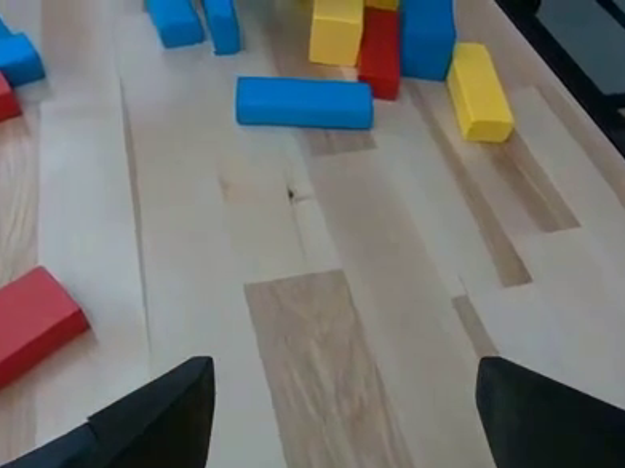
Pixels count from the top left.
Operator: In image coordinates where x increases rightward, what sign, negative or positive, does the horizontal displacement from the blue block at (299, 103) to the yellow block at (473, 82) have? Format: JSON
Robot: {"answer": "positive"}
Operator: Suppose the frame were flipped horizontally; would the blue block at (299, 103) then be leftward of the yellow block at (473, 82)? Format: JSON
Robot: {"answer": "no"}
